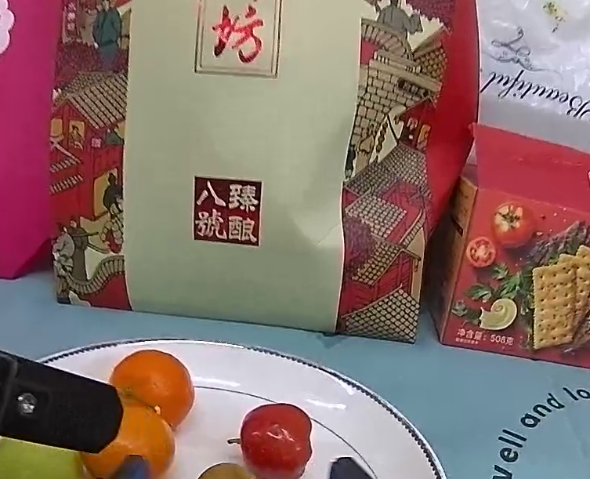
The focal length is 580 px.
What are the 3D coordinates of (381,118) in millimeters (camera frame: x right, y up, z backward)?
(54, 75, -354)

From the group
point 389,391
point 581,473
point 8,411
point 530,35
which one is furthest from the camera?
point 530,35

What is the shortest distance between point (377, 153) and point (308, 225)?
2.58 inches

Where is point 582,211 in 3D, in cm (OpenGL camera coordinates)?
(18.9, 2.4, -35.2)

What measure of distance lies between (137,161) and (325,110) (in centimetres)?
11.8

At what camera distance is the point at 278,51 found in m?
0.329

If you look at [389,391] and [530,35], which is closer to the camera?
[389,391]

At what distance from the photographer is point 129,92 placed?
33.9cm

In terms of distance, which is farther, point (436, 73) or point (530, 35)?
point (530, 35)

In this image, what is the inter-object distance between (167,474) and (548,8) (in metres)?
0.493

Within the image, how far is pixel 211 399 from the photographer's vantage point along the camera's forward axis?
284 mm

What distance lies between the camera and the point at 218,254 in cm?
35.9

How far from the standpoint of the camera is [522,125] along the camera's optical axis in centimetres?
49.7

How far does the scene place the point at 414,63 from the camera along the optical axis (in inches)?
13.82

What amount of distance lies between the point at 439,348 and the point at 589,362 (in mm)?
117

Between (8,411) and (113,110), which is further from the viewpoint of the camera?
(113,110)

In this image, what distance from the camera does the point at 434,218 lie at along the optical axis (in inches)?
14.79

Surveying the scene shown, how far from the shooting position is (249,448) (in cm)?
23.1

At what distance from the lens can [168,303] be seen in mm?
380

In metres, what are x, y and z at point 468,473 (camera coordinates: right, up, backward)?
(0.088, -0.112, -0.263)

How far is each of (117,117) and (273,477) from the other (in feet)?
0.766

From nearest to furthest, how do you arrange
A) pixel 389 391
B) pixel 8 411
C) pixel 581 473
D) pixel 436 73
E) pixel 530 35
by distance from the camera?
pixel 8 411, pixel 581 473, pixel 389 391, pixel 436 73, pixel 530 35

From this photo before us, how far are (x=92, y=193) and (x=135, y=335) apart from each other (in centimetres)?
9.6
